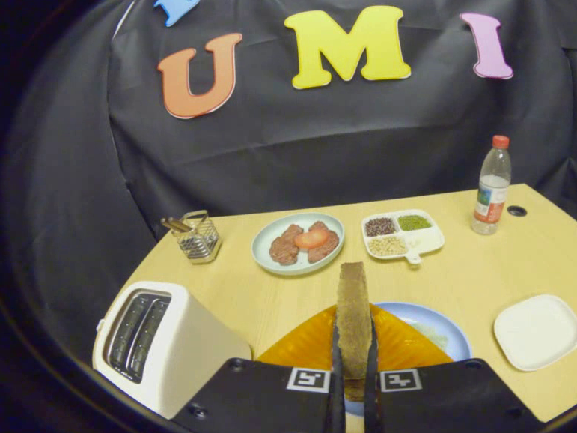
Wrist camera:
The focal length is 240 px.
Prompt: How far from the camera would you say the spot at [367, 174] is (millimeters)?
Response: Roughly 720 mm

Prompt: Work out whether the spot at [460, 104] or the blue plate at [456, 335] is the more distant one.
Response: The spot at [460, 104]

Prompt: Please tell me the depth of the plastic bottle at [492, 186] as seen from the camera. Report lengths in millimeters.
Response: Roughly 327 mm

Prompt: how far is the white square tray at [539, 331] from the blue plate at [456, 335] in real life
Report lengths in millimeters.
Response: Roughly 140 mm

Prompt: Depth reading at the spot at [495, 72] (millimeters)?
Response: Roughly 413 mm

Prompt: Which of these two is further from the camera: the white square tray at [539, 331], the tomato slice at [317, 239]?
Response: The tomato slice

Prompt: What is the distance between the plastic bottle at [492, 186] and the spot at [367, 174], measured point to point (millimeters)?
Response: Roughly 423 mm

